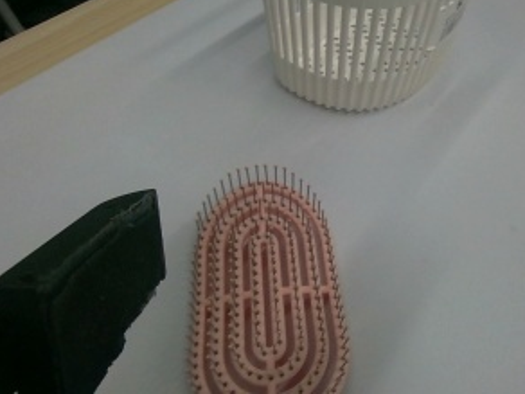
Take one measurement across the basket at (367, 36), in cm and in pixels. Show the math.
Real span: about 11.2 cm
Opposite edges: (270, 36), (446, 36)
Span in pixels = 446 - 270 = 176 px
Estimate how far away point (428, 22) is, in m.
0.23
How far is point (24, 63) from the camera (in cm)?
30.3
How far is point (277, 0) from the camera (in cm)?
22.2
